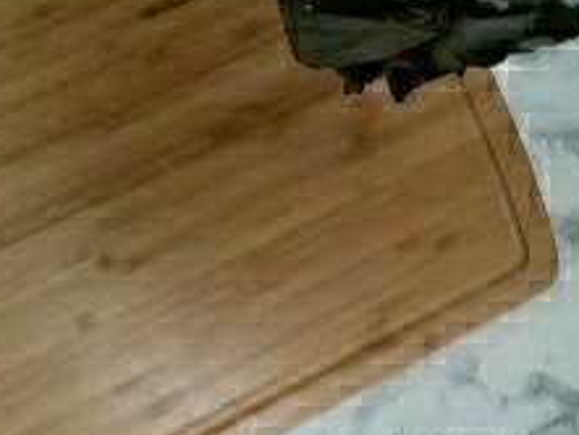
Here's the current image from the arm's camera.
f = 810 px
Q: Where along the depth axis is the spot at [234, 53], counting from the camera? Give it in centimeters. Tell me briefly.
A: Approximately 40.6 centimetres.
Q: Estimate how far from the lens the spot at [299, 174] is. Give it in centimeters. Tell me briefly.
A: 40.0 centimetres from the camera.
Q: Find the real distance, not the image one, between the spot at [276, 195] and the spot at [148, 69]. Give it in centimeters. Answer in a sentence.
A: My estimate is 8.9 centimetres.
Q: Determine whether the spot at [148, 69] is located at a distance greater than 90 centimetres from the camera. Reply YES or NO.
A: NO
Q: Find the distance between the spot at [82, 321] and the camera. Give it in centimeters. Tell me briefly.
A: 37.3 centimetres.
Q: Can you estimate how far the spot at [575, 339] is from the spot at [82, 321]? Give it in centimeters. Answer in a sentence.
A: I get 25.0 centimetres.
Q: Depth reading at the spot at [438, 189]? Give it in centimeters. Answer in a sentence.
A: The depth is 41.1 centimetres.
